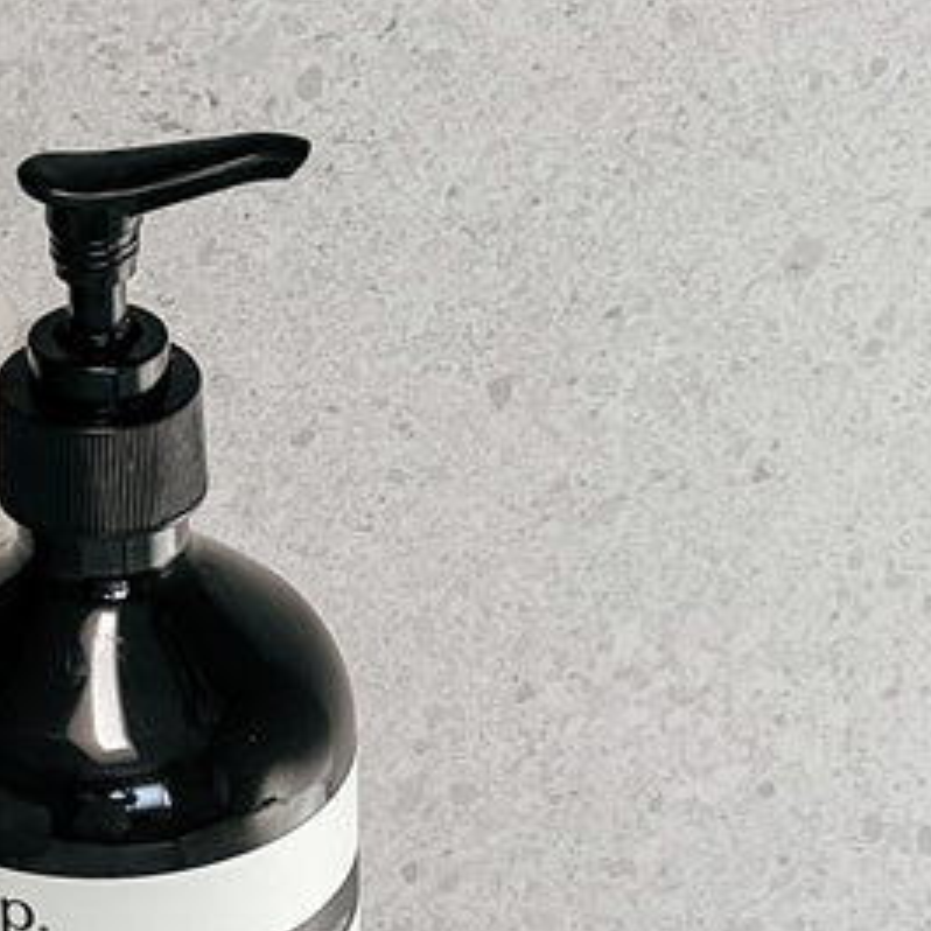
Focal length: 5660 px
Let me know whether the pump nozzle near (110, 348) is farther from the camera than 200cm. Nope.
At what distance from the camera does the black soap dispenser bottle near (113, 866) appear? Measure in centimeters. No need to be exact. 89
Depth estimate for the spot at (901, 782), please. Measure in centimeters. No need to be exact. 116
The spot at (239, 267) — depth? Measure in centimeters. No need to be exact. 104
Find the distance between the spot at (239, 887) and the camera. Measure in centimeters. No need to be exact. 90
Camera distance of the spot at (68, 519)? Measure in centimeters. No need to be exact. 89
